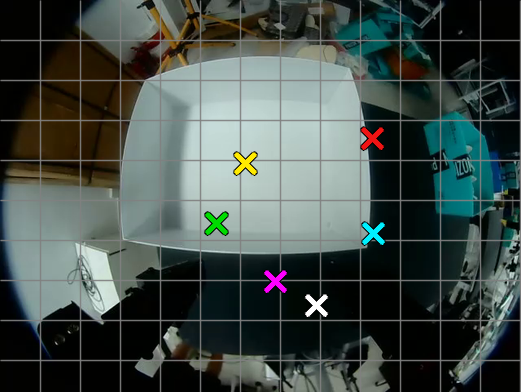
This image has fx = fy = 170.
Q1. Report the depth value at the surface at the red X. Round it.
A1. Estimated at 0.34 metres.

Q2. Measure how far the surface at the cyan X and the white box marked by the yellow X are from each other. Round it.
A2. ~0.33 metres

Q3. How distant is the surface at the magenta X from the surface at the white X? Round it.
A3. Straight line: 0.12 metres.

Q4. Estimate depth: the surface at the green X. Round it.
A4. Depth: 0.34 metres.

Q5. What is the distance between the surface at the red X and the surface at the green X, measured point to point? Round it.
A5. I get 0.41 metres.

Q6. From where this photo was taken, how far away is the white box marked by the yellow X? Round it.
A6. 0.34 metres.

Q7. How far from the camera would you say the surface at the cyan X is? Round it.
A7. I'd estimate 0.34 metres.

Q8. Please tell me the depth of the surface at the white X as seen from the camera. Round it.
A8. Roughly 0.35 metres from the viewpoint.

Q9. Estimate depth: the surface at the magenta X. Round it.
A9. The depth is 0.35 metres.

